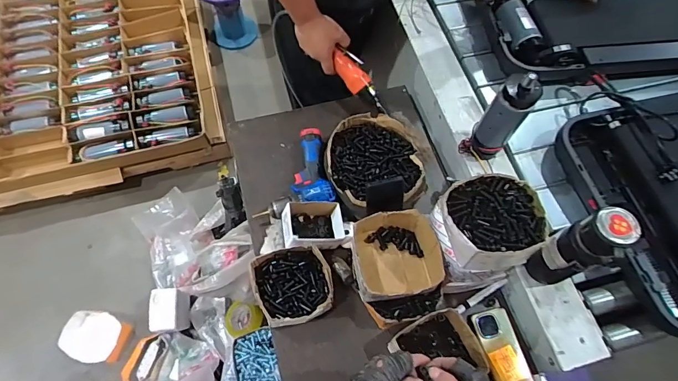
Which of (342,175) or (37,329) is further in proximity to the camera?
(37,329)

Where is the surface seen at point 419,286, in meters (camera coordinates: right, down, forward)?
(0.156, 0.186, 0.777)

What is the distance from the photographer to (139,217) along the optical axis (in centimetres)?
154.5

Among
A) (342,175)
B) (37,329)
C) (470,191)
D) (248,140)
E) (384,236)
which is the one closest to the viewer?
(470,191)

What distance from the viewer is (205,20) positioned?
2.017 m

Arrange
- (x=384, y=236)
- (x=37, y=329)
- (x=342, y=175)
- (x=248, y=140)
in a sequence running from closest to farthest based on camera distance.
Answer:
(x=384, y=236) < (x=342, y=175) < (x=248, y=140) < (x=37, y=329)

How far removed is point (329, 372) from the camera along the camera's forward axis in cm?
78.4

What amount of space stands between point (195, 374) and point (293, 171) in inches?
30.16

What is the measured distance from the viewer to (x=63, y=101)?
1574 mm

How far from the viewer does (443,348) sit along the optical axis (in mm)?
809

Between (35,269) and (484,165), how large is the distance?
1.587 meters

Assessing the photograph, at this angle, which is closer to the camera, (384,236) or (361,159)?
(384,236)

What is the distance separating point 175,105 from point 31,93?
57.0cm

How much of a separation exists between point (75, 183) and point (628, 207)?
177.0cm

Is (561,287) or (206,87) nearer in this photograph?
(561,287)

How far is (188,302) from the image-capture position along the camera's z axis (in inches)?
55.05

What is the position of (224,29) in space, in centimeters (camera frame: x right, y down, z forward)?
(-55.7, -77.9, 194.4)

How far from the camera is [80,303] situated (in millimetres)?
1503

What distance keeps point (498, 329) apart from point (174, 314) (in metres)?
0.982

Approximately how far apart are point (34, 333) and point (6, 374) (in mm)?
142

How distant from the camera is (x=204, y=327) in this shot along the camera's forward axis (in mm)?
1364

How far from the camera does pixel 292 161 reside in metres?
0.985

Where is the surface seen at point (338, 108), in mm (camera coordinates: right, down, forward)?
(-2, -210, 1031)
